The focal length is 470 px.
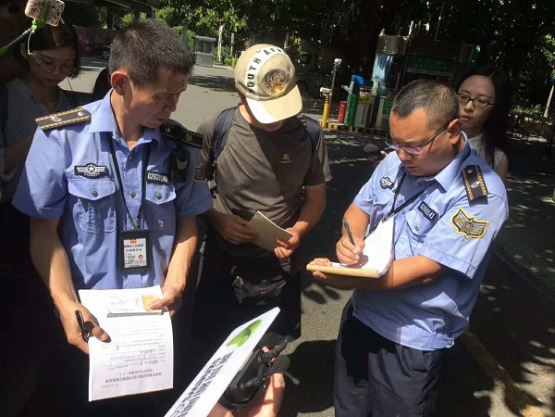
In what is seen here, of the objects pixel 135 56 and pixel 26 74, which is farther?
pixel 26 74

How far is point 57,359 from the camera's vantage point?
2.26 metres

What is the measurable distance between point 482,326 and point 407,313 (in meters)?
2.30

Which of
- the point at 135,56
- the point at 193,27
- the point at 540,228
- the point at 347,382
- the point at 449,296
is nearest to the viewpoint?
the point at 135,56

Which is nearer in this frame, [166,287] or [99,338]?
[99,338]

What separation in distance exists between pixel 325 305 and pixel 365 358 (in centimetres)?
182

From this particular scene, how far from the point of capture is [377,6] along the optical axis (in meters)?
14.4

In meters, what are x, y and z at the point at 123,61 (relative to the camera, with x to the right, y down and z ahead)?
(-0.50, -0.48, 1.51)

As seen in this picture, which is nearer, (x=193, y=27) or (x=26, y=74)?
(x=26, y=74)

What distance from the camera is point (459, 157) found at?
174 cm

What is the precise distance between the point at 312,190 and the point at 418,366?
98 cm

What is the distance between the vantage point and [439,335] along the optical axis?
1.82 meters

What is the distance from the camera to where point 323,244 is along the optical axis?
5.03 m

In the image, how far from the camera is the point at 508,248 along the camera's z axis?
5207mm

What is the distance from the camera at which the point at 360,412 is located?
7.07 feet

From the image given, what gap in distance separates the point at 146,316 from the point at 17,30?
1655 millimetres

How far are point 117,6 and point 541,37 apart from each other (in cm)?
1969

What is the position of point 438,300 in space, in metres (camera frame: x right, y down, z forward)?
(0.61, 0.35, 1.76)

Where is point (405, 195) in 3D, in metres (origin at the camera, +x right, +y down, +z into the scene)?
(0.52, -0.05, 1.88)

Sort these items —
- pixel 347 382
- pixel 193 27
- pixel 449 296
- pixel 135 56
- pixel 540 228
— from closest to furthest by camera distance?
pixel 135 56
pixel 449 296
pixel 347 382
pixel 540 228
pixel 193 27

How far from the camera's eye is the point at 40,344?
2609mm

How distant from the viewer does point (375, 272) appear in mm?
1628

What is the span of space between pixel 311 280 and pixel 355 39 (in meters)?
16.9
